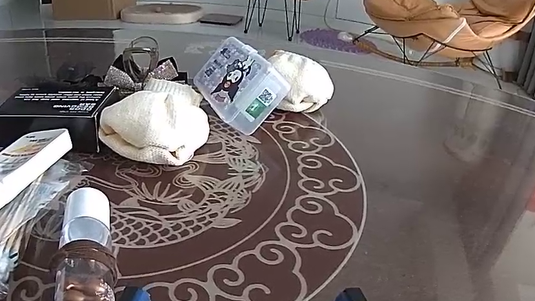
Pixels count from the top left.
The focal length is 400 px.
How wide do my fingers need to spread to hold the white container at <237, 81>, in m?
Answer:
0.058 m
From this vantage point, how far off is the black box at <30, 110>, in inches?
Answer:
11.3 in
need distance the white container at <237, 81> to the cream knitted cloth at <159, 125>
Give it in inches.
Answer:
3.3 in
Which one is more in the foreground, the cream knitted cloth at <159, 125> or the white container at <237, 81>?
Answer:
the cream knitted cloth
